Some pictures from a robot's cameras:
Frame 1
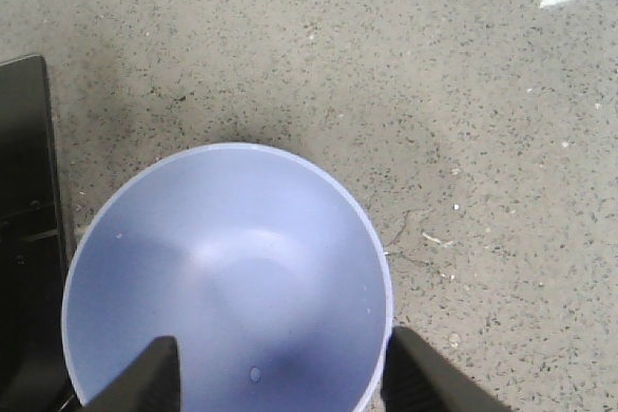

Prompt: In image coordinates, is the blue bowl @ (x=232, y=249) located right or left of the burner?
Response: right

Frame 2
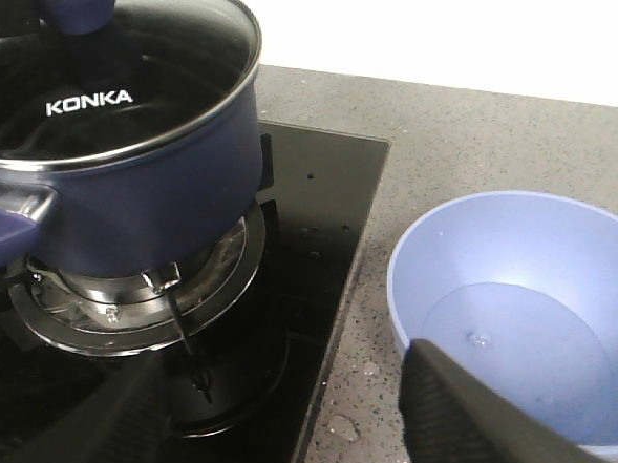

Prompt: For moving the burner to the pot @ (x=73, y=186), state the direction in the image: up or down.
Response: up

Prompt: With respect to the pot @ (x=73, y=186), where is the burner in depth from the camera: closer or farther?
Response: farther

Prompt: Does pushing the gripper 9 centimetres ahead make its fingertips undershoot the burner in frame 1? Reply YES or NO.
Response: YES

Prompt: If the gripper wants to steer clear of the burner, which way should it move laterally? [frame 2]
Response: right

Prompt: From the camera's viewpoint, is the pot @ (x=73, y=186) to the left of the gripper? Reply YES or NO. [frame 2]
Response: YES

